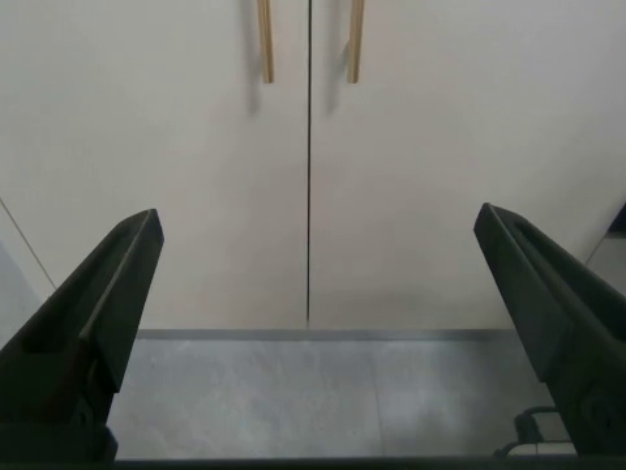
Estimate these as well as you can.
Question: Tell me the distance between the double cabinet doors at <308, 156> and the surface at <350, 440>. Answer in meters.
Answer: Approximately 0.464 m.

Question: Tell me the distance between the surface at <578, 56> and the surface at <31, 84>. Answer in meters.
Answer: Approximately 0.509 m.

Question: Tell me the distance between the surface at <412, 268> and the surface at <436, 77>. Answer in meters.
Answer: Approximately 0.268 m.

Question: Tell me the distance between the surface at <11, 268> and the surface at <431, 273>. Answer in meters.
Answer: Approximately 0.584 m.

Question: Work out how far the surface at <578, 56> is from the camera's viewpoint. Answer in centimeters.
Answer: 39.9 cm, roughly.

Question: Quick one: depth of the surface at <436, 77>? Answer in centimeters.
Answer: About 40.4 cm from the camera.

